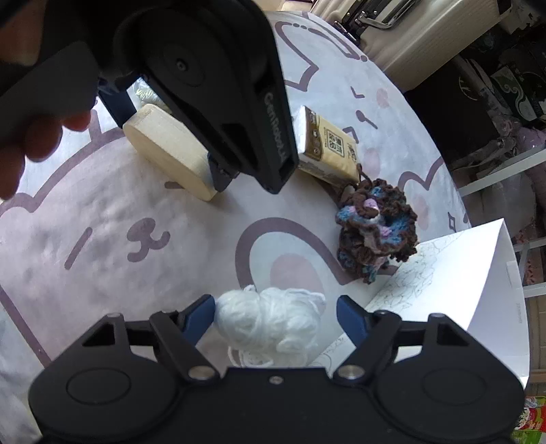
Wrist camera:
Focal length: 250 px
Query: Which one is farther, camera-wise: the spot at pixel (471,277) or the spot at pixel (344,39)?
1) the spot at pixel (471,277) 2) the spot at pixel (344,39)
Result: 2
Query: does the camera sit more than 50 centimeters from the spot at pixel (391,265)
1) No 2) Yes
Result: 1
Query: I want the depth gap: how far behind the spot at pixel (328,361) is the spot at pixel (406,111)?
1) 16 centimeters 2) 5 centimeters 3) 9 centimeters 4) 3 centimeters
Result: 1
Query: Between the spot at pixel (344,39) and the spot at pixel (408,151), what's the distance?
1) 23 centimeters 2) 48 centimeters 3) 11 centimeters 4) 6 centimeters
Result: 1
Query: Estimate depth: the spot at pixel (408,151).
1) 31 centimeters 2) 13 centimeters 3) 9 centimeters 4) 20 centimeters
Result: 1
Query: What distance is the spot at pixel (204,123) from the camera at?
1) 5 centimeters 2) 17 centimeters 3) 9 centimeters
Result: 3
